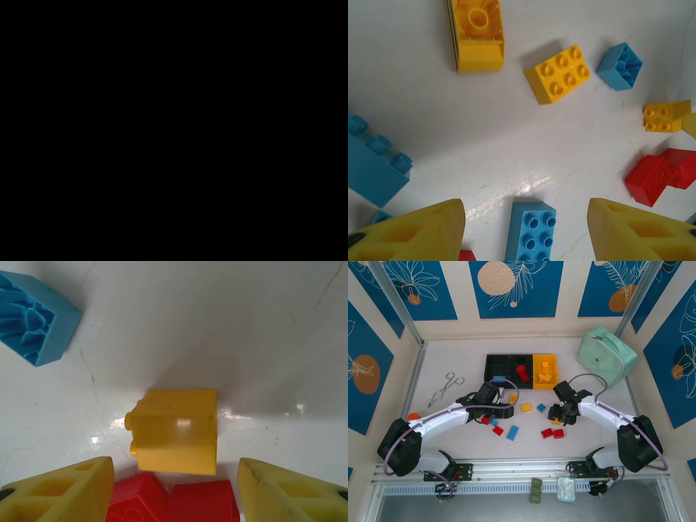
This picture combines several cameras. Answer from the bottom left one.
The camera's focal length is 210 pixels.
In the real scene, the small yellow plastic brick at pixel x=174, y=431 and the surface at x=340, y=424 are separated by 8.7 cm, point to point.
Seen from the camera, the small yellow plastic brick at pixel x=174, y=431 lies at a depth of 9.4 cm.
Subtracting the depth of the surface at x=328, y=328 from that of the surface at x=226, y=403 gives 2.3 cm.
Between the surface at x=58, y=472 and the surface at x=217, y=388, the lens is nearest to the surface at x=58, y=472.
